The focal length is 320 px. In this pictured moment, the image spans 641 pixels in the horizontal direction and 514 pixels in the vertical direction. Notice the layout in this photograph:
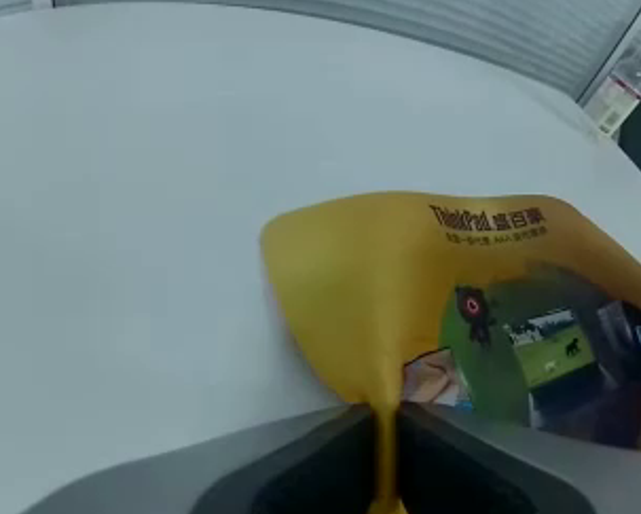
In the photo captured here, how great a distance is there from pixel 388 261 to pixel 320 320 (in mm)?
43

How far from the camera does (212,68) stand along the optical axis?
0.24 meters

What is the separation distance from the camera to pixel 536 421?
0.422 ft

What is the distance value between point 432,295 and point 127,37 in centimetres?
35.4

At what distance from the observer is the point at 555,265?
0.554ft

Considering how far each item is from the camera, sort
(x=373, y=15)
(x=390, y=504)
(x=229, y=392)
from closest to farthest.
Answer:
(x=390, y=504)
(x=229, y=392)
(x=373, y=15)

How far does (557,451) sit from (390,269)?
105 mm

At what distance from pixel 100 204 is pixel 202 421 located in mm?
118

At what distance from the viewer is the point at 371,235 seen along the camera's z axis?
15.7 centimetres

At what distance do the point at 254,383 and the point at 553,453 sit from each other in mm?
101

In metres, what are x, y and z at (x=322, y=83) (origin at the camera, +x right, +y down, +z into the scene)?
(-0.002, -0.151, 0.259)

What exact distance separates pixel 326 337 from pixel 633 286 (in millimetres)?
205

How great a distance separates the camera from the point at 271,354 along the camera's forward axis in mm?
128

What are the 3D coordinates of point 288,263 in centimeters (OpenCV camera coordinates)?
(-1.5, 0.3, 15.5)

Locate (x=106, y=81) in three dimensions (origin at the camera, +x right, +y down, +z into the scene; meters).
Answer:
(-0.170, -0.131, 0.214)

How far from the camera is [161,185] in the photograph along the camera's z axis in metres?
0.17

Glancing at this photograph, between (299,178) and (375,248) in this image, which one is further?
(299,178)

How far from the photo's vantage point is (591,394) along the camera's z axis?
0.13 m

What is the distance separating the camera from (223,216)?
162 mm

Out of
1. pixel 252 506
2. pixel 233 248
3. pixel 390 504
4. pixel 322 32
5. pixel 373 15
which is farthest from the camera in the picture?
pixel 373 15

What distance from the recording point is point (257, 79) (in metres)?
0.24

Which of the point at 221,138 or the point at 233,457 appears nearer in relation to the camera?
the point at 233,457
